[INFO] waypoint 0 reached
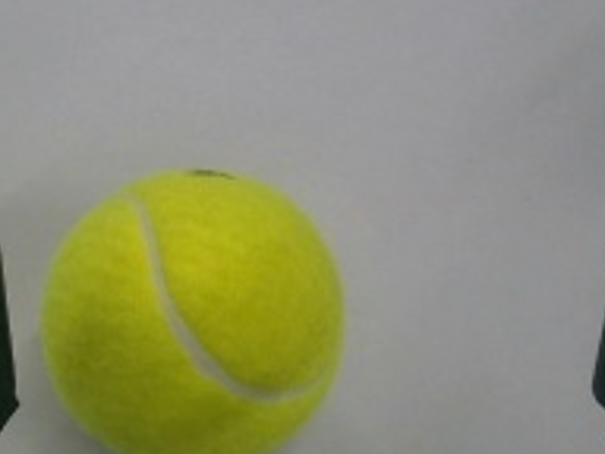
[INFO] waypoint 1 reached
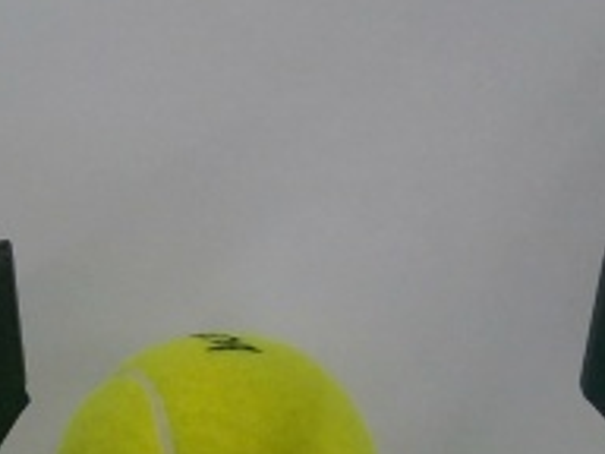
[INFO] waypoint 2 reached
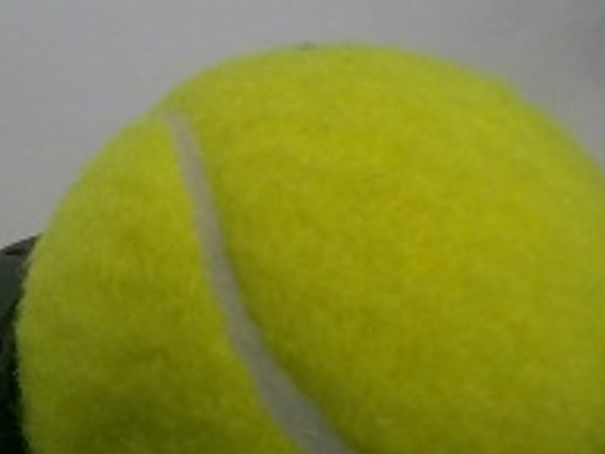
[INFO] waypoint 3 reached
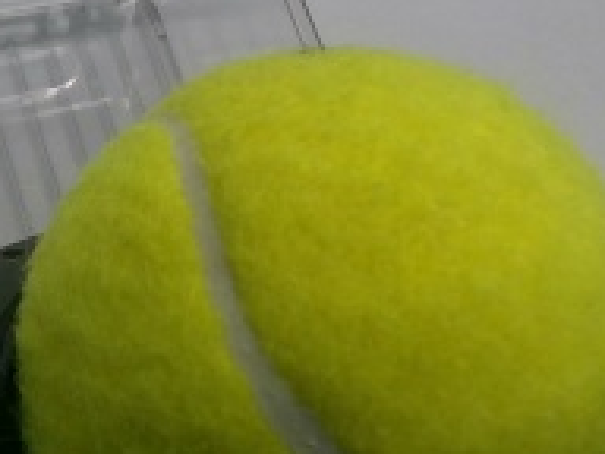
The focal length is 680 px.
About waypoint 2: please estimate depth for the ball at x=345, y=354 It's about 2.0 inches away.
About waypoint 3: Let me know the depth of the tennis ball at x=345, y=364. Roughly 2.1 inches.
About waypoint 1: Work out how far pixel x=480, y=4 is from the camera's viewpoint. I'd estimate 11.0 inches.
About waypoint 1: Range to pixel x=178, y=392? Maybe 4.6 inches.
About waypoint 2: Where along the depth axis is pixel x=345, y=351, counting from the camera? It's about 2.0 inches away.
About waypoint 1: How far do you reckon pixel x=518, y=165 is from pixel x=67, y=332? Close to 6.5 inches.
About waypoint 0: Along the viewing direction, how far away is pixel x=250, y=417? Estimated at 5.1 inches.
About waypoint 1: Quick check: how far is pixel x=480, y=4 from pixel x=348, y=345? They're about 6.1 inches apart.
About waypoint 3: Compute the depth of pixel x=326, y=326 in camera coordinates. Approximately 2.1 inches.
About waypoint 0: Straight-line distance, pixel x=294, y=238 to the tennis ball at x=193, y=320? My estimate is 1.1 inches.
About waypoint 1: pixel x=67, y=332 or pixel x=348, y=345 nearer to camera Pixel x=67, y=332 sits closer.
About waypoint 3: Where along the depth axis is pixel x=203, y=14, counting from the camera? The camera is 8.7 inches from pixel x=203, y=14.
